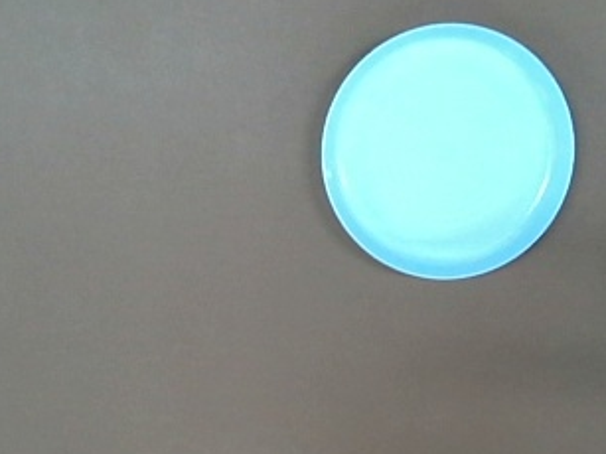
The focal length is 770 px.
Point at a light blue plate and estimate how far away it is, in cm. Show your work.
Pixel: (449, 129)
Edges: (448, 24), (448, 279)
Apparent size = 279 - 24 = 255 px
Actual size ≈ 18.5 cm
Distance = focal length × actual size / apparent size = 770 × 18.5 / 255 = 55.9 cm
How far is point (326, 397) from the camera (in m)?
0.628
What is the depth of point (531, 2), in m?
0.550
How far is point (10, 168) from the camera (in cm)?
59.4
